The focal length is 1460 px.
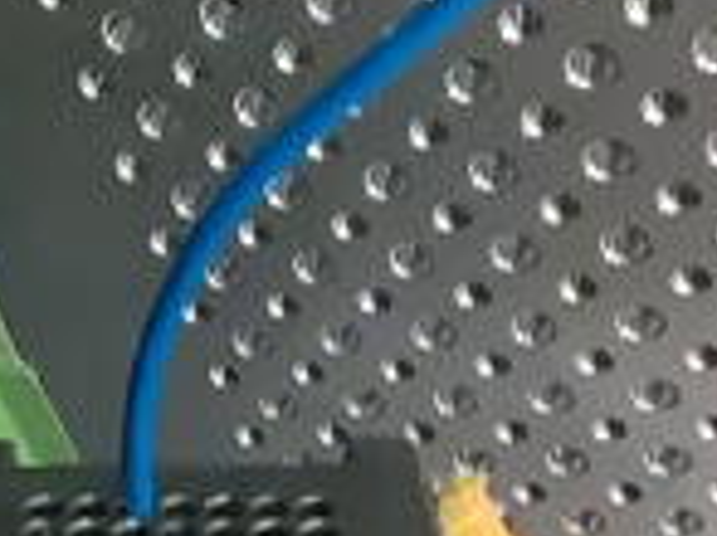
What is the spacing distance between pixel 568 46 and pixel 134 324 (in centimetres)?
11.8

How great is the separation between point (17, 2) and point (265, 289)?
0.259 ft

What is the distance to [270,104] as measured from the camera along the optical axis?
276mm

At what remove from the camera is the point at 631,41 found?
251 mm

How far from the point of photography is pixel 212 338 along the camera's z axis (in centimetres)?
31.8

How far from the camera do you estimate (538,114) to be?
26.7cm

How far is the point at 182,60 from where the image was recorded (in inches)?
10.69

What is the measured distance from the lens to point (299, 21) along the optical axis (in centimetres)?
25.9

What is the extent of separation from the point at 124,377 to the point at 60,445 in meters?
0.03

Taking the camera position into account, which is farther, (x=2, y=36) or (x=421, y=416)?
(x=421, y=416)

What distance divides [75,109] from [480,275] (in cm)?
8.5

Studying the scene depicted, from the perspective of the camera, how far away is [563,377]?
307 mm

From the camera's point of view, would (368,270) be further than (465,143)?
Yes

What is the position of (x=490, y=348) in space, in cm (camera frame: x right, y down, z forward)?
(2.6, 1.6, 30.4)

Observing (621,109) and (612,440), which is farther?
(612,440)

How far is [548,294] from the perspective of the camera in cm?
29.2

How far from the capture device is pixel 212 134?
27.9cm

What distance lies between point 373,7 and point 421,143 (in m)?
0.03

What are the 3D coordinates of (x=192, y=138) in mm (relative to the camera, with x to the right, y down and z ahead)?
(-32, -25, 281)

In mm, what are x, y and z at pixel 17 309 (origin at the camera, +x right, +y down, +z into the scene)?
(-77, 9, 324)

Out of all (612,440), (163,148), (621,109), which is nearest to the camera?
(621,109)

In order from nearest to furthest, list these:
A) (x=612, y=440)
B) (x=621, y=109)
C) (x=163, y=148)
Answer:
(x=621, y=109) < (x=163, y=148) < (x=612, y=440)
